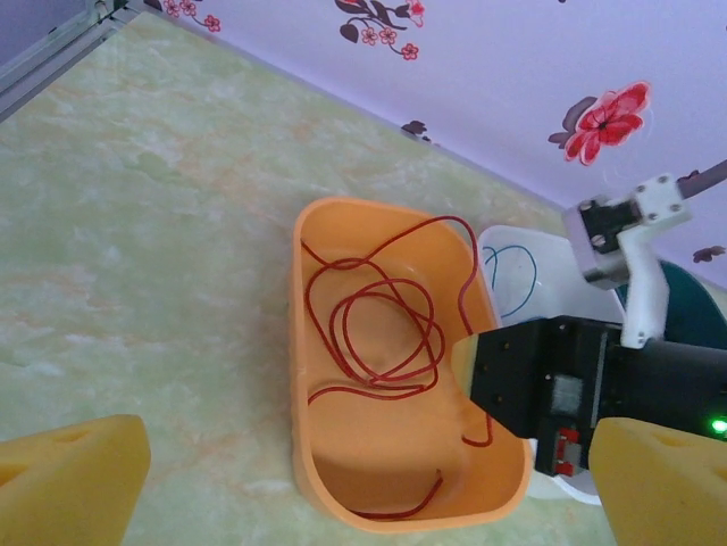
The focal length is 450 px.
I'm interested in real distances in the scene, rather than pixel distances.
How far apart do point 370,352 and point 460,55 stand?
1.211 ft

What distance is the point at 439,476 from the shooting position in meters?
0.335

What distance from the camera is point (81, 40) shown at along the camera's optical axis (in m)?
0.465

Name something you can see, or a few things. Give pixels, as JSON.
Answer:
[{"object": "thin blue cable", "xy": [535, 273]}, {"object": "coiled red cable", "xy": [342, 342]}]

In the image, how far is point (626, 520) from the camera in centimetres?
8.3

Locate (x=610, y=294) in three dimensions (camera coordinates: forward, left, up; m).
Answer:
(0.444, -0.247, -0.021)

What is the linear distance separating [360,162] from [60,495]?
18.35 inches

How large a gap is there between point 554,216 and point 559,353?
0.435m

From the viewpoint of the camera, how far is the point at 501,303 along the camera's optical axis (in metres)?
0.461

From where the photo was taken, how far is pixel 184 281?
0.346 metres

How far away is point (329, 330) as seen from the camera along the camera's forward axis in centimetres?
36.6

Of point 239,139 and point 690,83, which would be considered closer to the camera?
point 239,139

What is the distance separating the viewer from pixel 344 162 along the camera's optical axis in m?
0.495

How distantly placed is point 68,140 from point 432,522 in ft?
1.321

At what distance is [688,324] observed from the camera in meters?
0.524

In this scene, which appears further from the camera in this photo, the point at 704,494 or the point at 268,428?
the point at 268,428

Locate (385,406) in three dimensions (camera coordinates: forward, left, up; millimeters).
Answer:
(350, -17, -105)

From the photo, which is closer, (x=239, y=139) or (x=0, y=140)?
(x=0, y=140)
